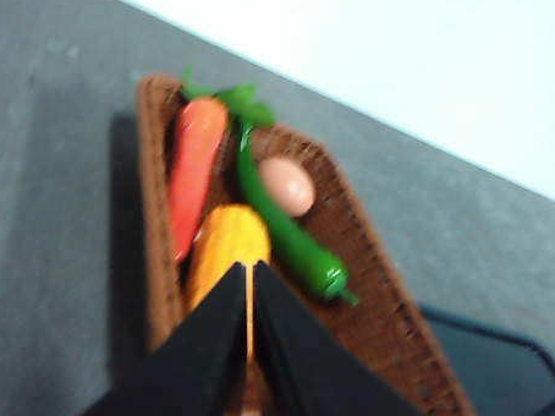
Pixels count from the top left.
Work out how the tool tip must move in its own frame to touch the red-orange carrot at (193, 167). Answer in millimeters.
42 millimeters to the left, then 85 millimeters down, then 262 millimeters forward.
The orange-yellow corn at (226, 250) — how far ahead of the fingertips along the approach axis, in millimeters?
Approximately 179 millimeters.
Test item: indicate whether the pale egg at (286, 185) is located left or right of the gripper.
Right.
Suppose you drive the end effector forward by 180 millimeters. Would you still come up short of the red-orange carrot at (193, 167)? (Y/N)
Y.
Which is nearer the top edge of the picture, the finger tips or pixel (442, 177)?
Pixel (442, 177).
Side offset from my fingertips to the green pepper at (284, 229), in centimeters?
2.5 centimeters to the right.
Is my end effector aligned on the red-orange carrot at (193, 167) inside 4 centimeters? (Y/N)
N.
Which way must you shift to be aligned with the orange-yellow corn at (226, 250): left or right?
Left.
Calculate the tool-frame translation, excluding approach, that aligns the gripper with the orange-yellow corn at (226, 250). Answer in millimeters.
15 millimeters to the left, then 103 millimeters down.
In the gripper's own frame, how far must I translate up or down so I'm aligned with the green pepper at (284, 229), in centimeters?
13.9 centimeters down.
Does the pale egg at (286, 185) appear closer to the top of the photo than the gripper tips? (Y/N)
Y.
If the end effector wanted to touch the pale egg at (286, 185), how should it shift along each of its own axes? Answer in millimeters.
30 millimeters to the right, then 125 millimeters down, then 318 millimeters forward.
